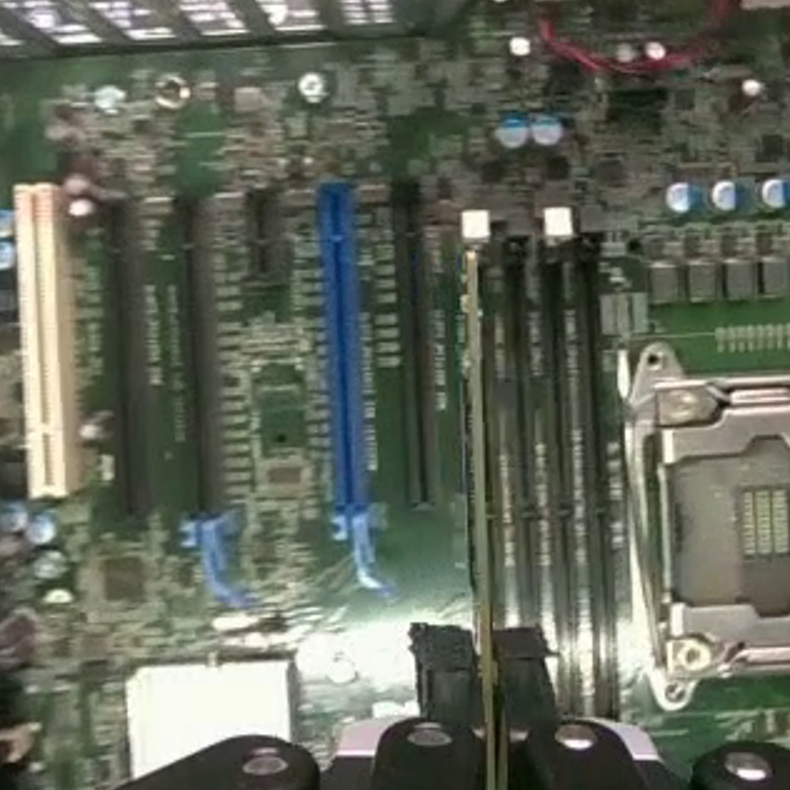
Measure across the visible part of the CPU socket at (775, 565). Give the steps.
Real size ≈ 8.2 cm
Opposite edges: (766, 375), (781, 670)
Size in the image = √((781 − 766)² + (670 − 375)²) = 295 px
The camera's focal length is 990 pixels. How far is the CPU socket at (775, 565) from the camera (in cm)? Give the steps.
Distance = focal length × real size / size in the image = 990 × 8.2 / 295 = 27.5 cm
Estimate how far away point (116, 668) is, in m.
0.28
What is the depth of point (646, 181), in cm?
27.9
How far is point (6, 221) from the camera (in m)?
0.27
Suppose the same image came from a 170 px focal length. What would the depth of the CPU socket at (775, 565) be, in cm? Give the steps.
Distance = focal length × real size / size in the image = 170 × 8.2 / 295 = 4.7 cm
